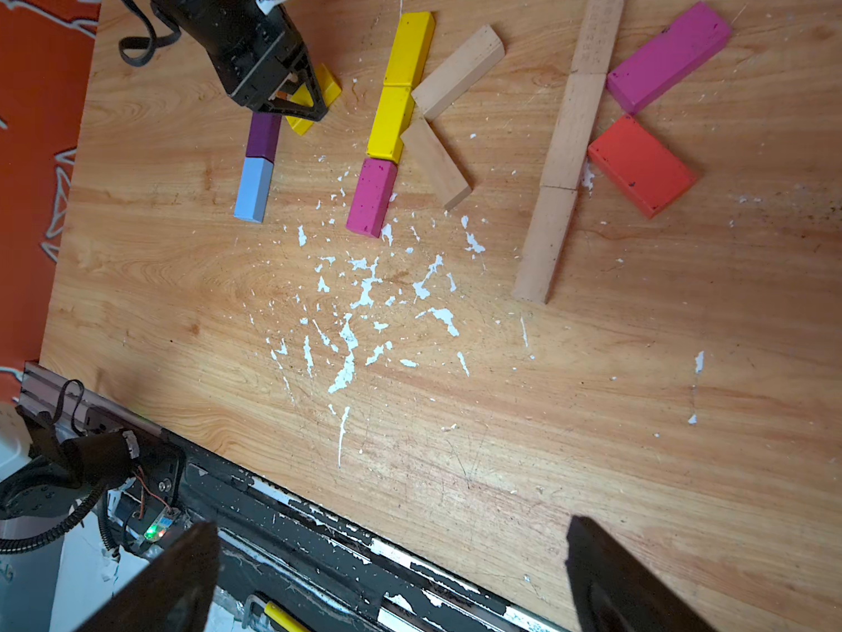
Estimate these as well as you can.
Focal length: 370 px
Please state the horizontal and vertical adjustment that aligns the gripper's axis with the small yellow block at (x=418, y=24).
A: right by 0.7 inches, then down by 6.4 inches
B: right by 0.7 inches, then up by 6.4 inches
B: right by 0.7 inches, then up by 6.4 inches
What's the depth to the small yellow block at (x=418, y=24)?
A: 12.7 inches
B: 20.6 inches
A: 12.7 inches
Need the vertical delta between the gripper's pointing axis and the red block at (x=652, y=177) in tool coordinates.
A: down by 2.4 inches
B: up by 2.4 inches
B: up by 2.4 inches
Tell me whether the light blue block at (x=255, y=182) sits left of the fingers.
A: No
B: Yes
B: Yes
